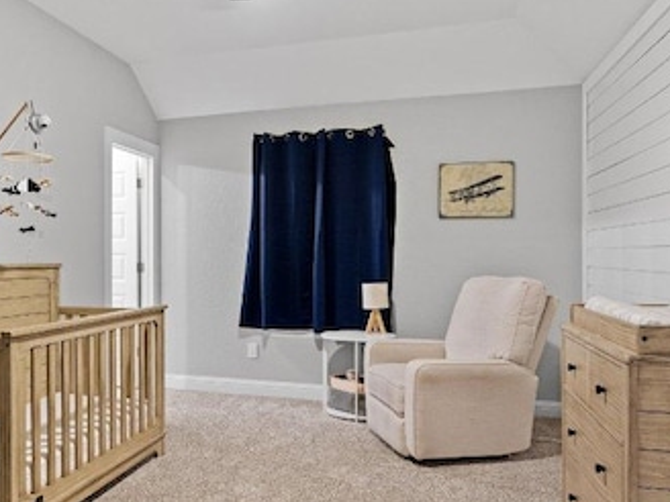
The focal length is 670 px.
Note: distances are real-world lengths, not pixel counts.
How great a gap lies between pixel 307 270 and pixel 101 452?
2360 millimetres

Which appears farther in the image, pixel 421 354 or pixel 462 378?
pixel 421 354

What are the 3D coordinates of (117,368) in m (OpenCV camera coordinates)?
(-1.04, 0.56, 3.06)

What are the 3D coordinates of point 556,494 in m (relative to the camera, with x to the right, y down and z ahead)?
(0.94, 1.07, 3.19)

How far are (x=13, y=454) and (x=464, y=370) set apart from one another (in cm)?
222

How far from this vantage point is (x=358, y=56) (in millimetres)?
4485

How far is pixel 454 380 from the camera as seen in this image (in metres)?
3.52

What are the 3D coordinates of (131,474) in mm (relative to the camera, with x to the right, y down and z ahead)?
(-975, 1074, 3091)

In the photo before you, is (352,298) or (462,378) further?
(352,298)

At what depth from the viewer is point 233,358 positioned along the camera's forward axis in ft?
16.5

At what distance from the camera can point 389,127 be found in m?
4.85

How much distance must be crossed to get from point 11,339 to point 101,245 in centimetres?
204

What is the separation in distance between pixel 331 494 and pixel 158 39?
9.48 ft

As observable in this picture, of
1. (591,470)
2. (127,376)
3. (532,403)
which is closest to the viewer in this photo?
(591,470)

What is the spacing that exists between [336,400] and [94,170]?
222 centimetres

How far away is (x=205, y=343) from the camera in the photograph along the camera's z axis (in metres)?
5.05

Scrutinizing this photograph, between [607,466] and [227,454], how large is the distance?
1940mm

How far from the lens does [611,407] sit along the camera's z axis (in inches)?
84.7

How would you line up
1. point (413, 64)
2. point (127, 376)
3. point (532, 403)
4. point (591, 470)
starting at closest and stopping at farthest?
point (591, 470)
point (127, 376)
point (532, 403)
point (413, 64)

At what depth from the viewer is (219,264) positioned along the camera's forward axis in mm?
5045

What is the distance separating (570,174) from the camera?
467 centimetres

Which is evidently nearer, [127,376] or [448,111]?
[127,376]

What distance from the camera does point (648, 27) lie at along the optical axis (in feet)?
10.9
